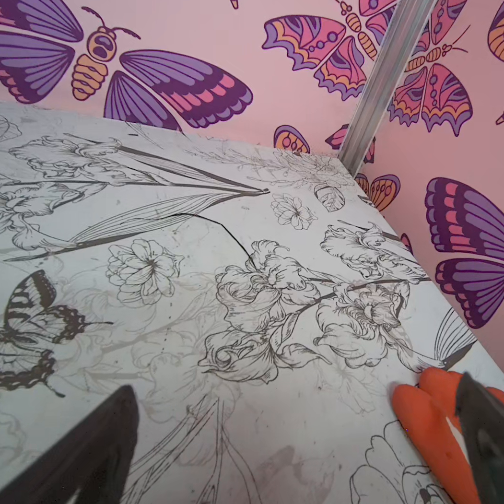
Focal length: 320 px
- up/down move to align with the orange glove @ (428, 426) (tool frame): down 0.118 m
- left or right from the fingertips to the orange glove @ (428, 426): right
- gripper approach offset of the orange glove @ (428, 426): 0.067 m
